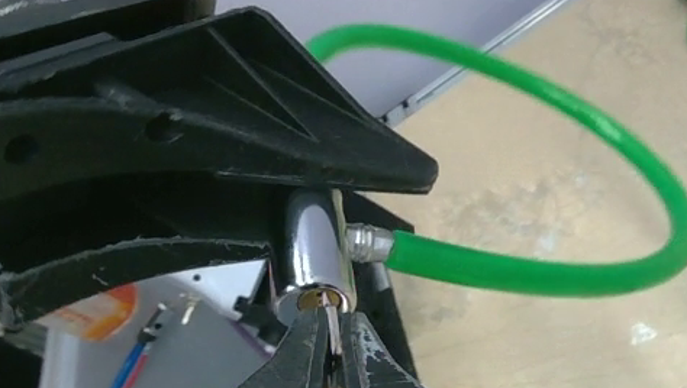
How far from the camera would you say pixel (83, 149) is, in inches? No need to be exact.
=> 6in
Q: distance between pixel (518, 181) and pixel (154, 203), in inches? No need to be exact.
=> 17in
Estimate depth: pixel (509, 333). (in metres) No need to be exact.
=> 0.51m
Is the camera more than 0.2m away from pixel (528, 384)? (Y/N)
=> Y
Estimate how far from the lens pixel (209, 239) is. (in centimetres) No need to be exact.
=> 18cm
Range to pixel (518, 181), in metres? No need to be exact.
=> 0.57m
